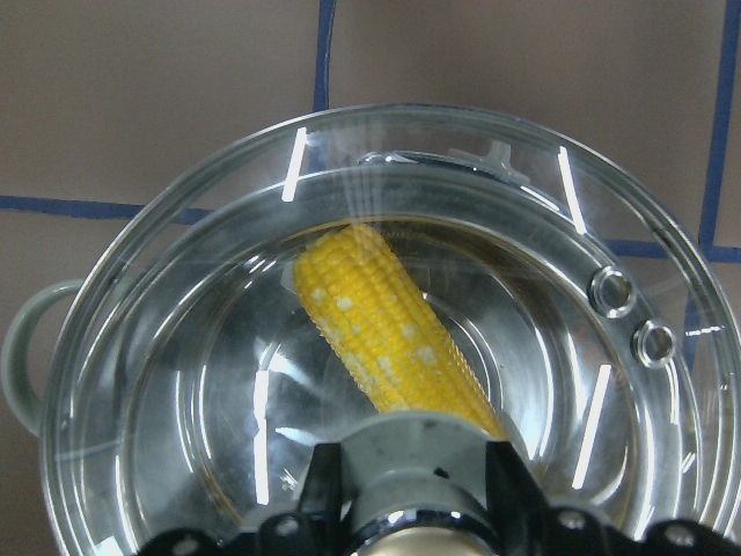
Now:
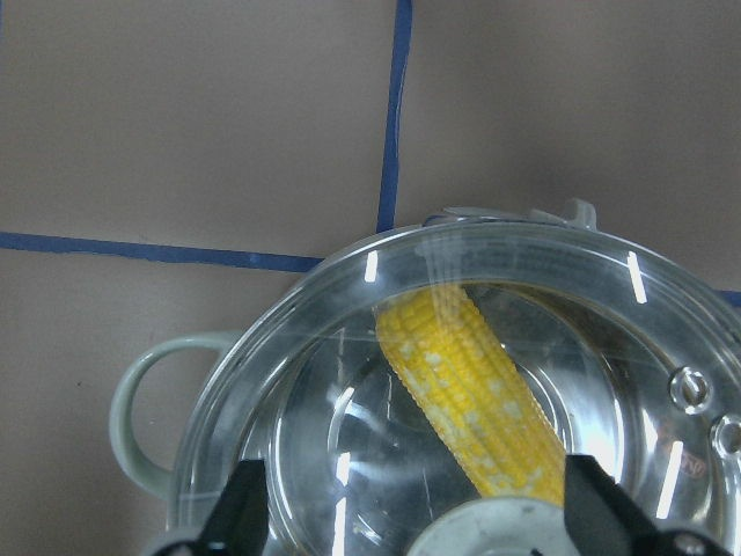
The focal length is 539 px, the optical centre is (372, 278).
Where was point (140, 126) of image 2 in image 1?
[59, 76]
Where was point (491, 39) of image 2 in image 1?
out of view
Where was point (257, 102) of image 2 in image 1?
[180, 50]
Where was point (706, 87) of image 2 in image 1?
[643, 33]
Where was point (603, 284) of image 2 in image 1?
[507, 219]
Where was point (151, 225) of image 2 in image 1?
[73, 179]
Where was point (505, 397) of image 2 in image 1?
[419, 343]
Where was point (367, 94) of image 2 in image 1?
[295, 41]
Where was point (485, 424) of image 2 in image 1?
[399, 370]
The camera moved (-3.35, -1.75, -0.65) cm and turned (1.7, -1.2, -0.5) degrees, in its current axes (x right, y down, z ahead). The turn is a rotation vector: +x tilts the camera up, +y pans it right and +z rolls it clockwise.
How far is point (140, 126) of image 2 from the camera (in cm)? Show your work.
Same point in image 1: (59, 76)
Lens distortion: small
Without the rotation = (59, 76) rotated by (-1.7, 1.2, 0.5) degrees = (79, 94)
Shift in x = 79 - 140 = -61 px
Pixels from centre = 79 - 372 = -293 px
Depth = (focal length · move right - pixels from centre · move ahead) / shift = (539 · (-3.35) - (-293) · (-0.65)) / (-61) = (-1805.65 - 190.45) / (-61) = -1996.1 / (-61) = 32.7 cm
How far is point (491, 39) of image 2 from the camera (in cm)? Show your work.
Same point in image 1: out of view, so can't triangulate
Depth by eye ≈ 31.8 cm
